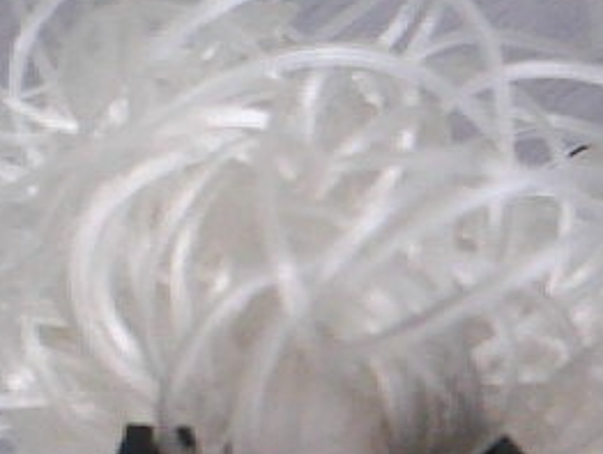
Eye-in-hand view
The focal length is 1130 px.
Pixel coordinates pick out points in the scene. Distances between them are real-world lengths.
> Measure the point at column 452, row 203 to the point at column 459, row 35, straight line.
334 millimeters or so.
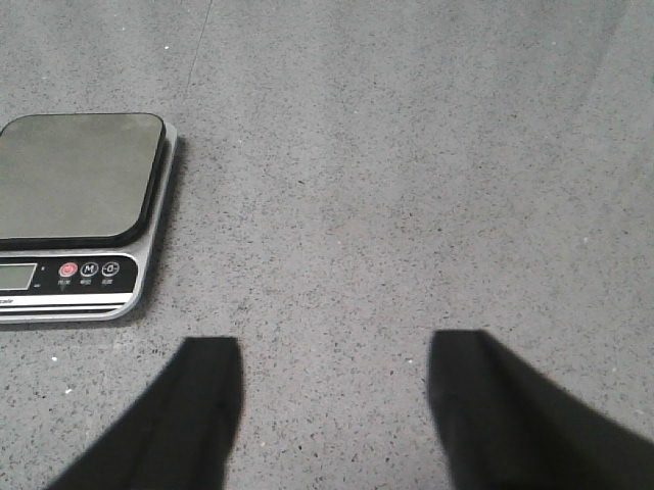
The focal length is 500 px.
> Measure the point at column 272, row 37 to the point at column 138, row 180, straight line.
299 millimeters or so.
